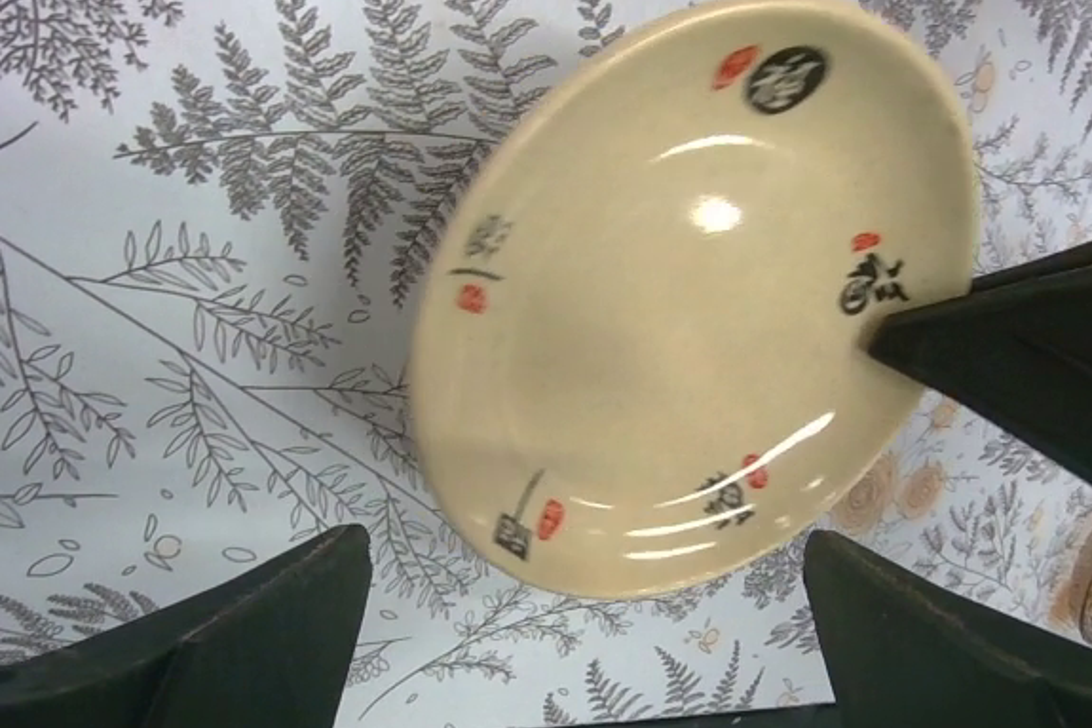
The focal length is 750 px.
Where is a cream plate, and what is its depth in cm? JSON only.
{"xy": [648, 388], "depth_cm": 20.0}
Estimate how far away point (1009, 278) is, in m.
0.199
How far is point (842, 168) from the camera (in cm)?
17.7
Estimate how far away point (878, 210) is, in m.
0.186
